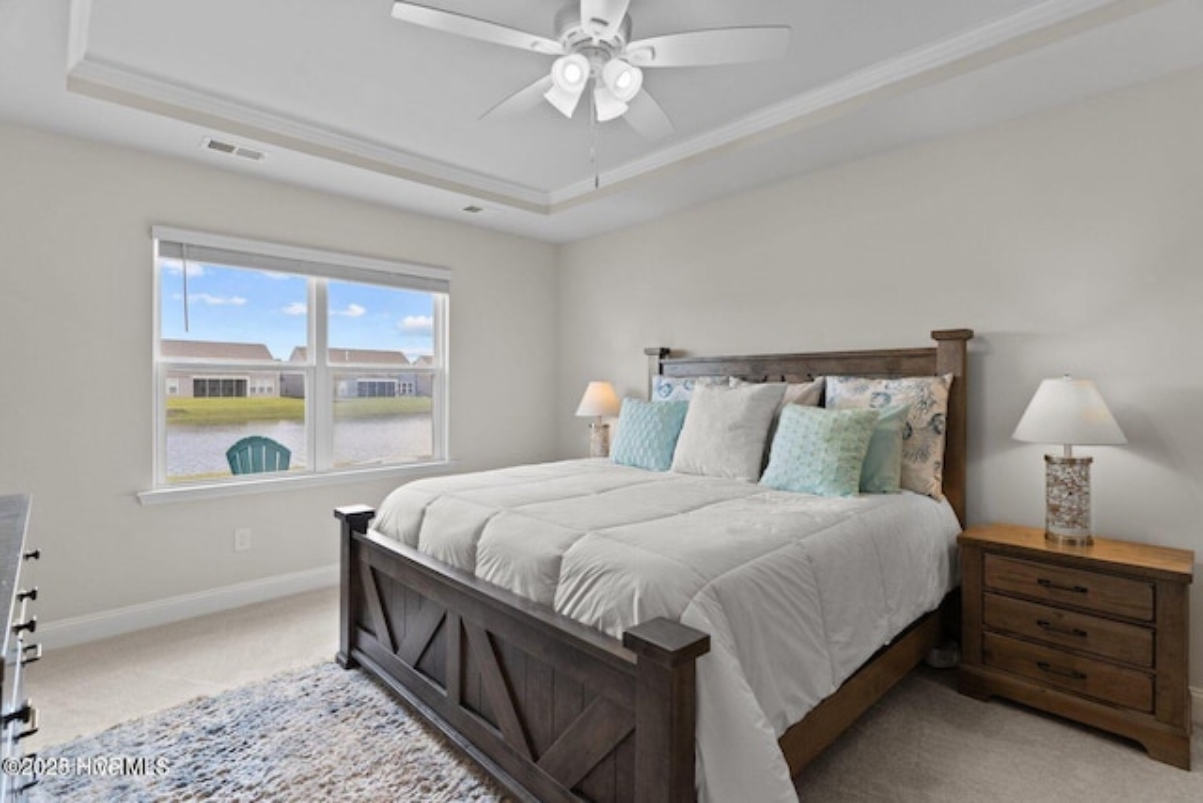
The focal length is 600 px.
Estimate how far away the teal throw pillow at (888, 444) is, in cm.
263.7
